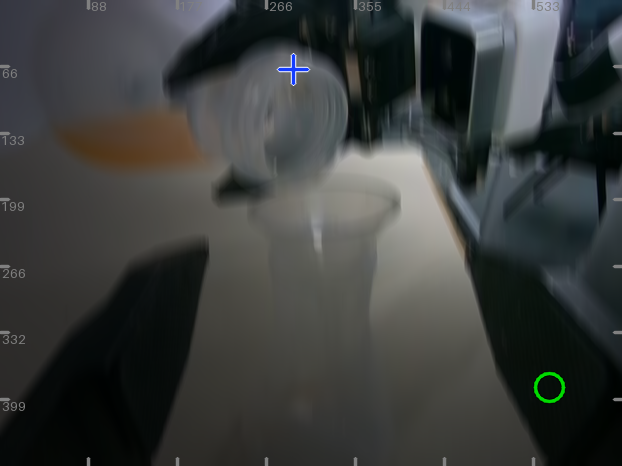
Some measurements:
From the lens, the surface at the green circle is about 2.7 inches away.
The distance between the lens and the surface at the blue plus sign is 4.8 inches.
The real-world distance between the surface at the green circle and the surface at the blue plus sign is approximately 4.3 inches.
